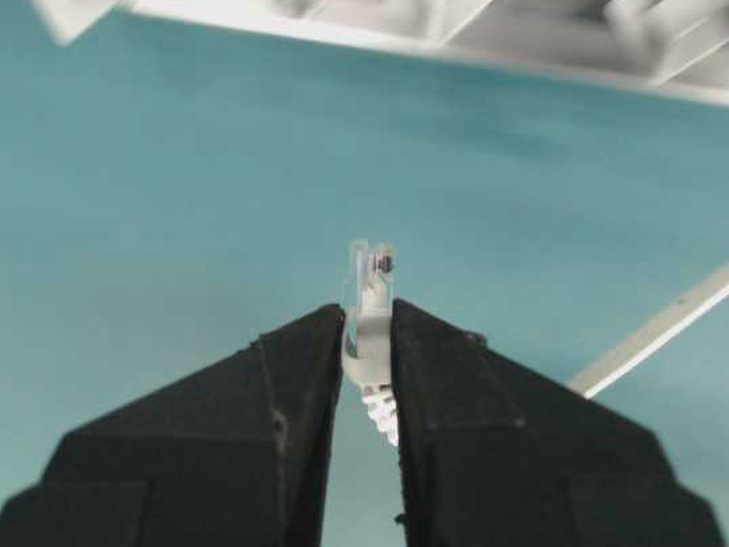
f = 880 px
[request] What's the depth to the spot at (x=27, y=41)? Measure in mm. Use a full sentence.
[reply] Relative to the camera, the spot at (x=27, y=41) sits at a depth of 258 millimetres.
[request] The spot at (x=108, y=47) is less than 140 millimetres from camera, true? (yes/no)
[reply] no
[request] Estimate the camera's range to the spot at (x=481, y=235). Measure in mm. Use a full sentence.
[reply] From where the picture was taken, the spot at (x=481, y=235) is about 234 millimetres away.
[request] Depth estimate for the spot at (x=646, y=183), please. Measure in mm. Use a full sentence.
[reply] The estimated depth of the spot at (x=646, y=183) from the camera is 220 millimetres.
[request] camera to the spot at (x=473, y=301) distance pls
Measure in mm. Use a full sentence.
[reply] By my estimate, the spot at (x=473, y=301) is 238 millimetres from the camera.
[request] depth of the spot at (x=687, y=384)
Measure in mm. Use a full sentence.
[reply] The camera's distance to the spot at (x=687, y=384) comes out to 226 millimetres.
